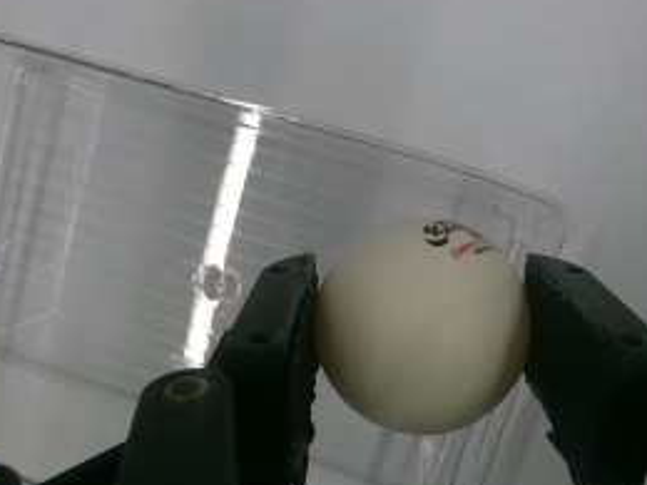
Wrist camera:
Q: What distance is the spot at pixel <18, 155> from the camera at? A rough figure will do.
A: around 11 in
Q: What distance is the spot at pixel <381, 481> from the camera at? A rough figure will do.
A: around 10 in
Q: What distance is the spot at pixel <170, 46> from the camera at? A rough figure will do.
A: around 10 in
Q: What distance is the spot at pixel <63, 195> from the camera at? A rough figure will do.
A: around 11 in
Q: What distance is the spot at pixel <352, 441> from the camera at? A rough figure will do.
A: around 10 in
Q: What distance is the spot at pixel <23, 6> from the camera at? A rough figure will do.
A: around 11 in
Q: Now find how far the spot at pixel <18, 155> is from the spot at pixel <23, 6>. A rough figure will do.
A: around 3 in
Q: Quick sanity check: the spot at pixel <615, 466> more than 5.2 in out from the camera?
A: no
